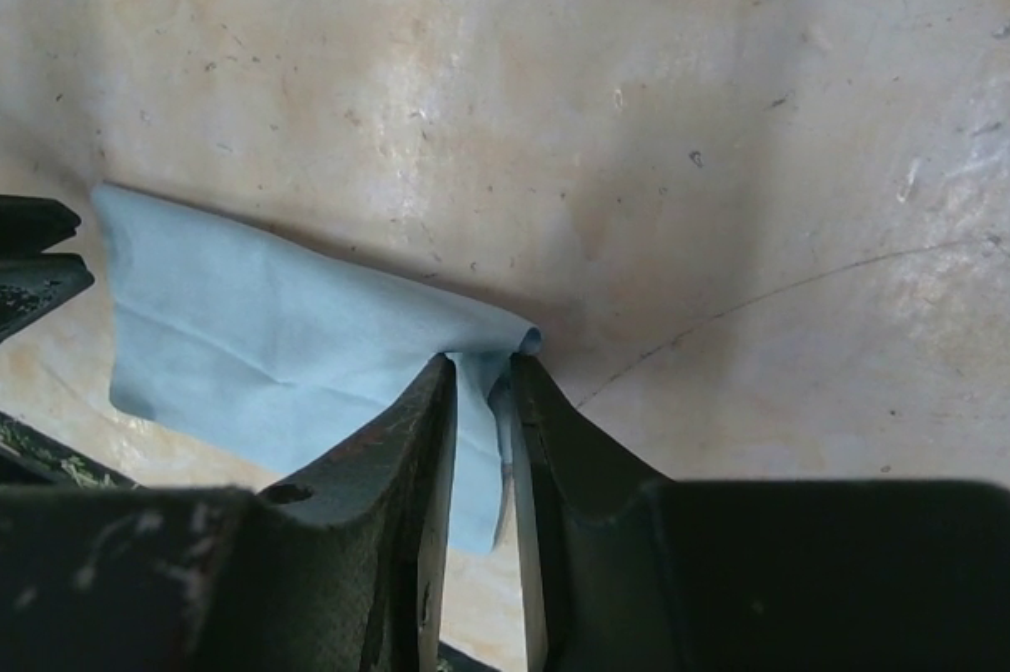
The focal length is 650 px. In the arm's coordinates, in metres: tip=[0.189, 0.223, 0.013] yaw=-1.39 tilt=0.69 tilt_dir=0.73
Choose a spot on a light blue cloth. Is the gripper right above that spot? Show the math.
Light blue cloth: at (263, 348)
Going straight down, the gripper lands at: (486, 366)
Offset right in the picture ≈ -0.066 m
Offset up in the picture ≈ -0.007 m (measured parallel to the ground, though from here the point appears above the landing spot)
Picture right, in the arm's axes = (cos(yaw), sin(yaw)) = (cos(-1.39), sin(-1.39)) = (0.180, -0.984)
Picture up, in the arm's axes = (-sin(yaw), cos(yaw)) = (0.984, 0.180)
Move = offset right × picture right + offset up × picture up = -0.066 × (0.180, -0.984) + (-0.007) × (0.984, 0.180) = (-0.019, 0.064) m
Goal = tip + move = (0.189, 0.223) + (-0.019, 0.064) = (0.170, 0.287) m
Length of the move = √((-0.019)² + 0.064²) = 0.067 m
Lined up (within 0.02 m)? 0.067 ≥ 0.02, so no
